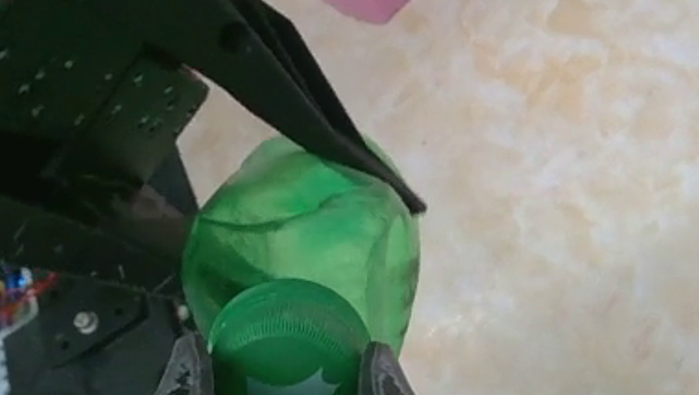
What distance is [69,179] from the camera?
0.727 feet

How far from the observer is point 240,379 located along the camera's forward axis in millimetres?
137

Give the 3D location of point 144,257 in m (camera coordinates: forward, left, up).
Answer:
(0.214, 0.056, -0.016)

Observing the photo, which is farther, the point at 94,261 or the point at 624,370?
the point at 624,370

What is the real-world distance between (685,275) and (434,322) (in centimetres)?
11.7

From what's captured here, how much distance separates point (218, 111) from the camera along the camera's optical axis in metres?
0.527

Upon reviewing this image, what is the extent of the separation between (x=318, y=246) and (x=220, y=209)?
0.031 m

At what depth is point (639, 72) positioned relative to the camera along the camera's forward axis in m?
0.418

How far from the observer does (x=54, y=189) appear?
8.33 inches

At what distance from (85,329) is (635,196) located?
1.025 feet

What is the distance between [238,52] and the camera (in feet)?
0.646

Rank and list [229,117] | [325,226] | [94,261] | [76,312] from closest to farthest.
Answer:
1. [325,226]
2. [94,261]
3. [76,312]
4. [229,117]

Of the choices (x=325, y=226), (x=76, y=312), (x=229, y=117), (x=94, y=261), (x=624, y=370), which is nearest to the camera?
(x=325, y=226)

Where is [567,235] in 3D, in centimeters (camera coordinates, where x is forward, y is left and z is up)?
(38.9, -10.5, -1.9)

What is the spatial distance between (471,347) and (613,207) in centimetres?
9.6

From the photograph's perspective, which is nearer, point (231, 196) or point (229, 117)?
point (231, 196)

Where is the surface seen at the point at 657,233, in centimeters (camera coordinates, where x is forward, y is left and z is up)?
(37.2, -14.2, -1.7)

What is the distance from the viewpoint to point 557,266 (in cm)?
38.3

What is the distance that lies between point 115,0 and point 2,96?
0.038m

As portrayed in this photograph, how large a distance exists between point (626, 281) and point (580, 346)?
37mm

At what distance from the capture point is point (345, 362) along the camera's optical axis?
13.7 centimetres

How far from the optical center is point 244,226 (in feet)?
0.625

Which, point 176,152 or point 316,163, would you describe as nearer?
point 316,163
